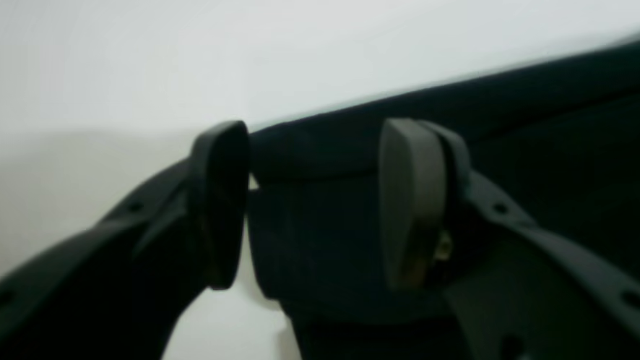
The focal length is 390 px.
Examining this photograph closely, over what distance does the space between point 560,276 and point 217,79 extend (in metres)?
0.149

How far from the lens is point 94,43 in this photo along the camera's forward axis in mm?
180

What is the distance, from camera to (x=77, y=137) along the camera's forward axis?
192 mm

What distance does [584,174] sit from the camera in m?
0.148

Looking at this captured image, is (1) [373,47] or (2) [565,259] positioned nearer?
(2) [565,259]

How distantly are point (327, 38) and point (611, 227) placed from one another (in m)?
0.133

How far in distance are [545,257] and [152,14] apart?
6.92 inches

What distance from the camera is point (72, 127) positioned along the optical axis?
0.192 metres

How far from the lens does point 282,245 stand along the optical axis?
6.88 inches

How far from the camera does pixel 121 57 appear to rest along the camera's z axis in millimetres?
179

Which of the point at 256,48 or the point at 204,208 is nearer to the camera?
the point at 204,208

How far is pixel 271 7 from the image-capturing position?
0.526 ft

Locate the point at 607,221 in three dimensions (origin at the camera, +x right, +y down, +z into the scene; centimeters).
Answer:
(11.0, 1.6, 14.9)

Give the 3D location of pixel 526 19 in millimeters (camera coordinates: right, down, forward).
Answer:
(76, -59, 142)

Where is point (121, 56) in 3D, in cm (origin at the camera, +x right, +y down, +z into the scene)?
(-9.1, -5.6, 17.8)

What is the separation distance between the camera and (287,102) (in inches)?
6.54

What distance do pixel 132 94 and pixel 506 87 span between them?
0.161 metres

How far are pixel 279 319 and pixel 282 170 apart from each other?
7.3 centimetres

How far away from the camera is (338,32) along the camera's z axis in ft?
0.514

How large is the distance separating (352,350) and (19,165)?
0.191 meters
